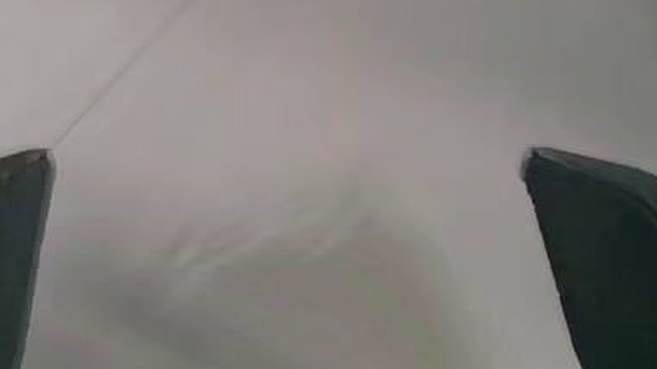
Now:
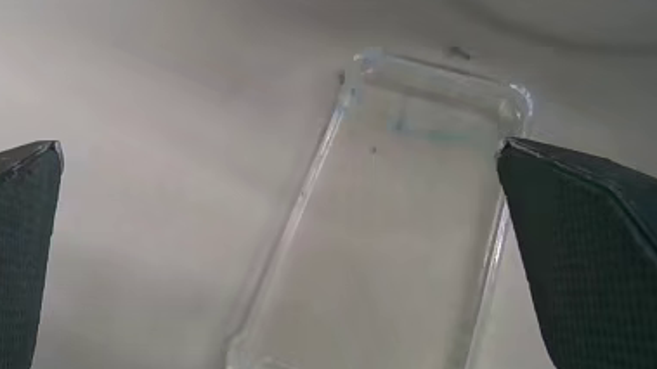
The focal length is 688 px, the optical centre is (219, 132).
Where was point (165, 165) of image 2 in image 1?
hidden
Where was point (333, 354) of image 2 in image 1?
out of view
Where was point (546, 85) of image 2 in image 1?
out of view
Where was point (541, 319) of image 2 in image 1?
on the gripper
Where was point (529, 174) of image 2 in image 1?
on the gripper
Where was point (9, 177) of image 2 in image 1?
on the gripper
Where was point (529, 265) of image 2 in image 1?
on the gripper
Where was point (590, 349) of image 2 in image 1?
on the gripper
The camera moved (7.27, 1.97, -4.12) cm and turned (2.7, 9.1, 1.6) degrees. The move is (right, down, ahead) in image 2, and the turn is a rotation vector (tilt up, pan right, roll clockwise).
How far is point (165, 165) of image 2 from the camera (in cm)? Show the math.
In image 1: hidden, so can't triangulate
Depth by eye ≈ 21.9 cm
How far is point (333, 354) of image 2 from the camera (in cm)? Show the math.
In image 1: out of view, so can't triangulate
Depth by eye ≈ 17.8 cm
